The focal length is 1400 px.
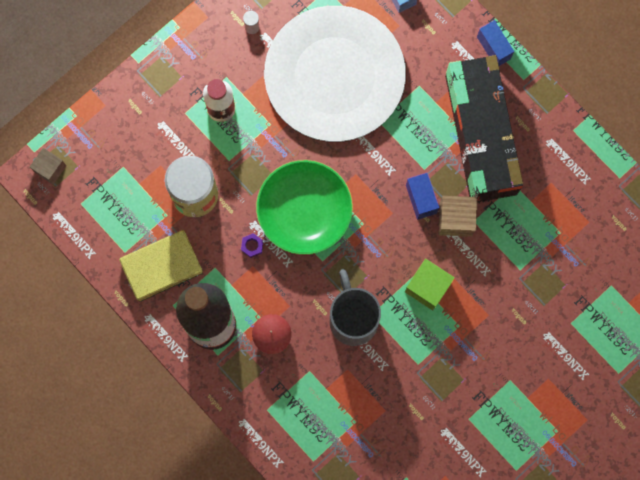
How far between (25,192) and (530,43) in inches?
54.87

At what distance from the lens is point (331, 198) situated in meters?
2.202

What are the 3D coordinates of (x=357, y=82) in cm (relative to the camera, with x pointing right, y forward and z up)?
(6.0, 224.1, 25.2)

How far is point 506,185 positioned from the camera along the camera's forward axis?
7.026 ft

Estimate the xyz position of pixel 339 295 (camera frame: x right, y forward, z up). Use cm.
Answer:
(2.9, 208.0, -8.3)

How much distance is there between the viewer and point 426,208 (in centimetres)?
215.9

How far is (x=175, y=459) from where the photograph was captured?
9.825ft

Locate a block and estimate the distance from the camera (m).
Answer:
(422, 196), 2.162 m

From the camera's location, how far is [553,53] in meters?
3.164

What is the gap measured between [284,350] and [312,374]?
0.187 ft

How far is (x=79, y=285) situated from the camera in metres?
3.063

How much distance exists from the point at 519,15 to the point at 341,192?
1162 mm

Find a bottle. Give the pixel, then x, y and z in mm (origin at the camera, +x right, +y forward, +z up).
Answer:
(219,100), at (-154, 2144, 214)

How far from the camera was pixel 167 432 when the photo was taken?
300.5cm

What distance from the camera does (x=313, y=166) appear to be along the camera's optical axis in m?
2.189

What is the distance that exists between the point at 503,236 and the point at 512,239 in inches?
0.58
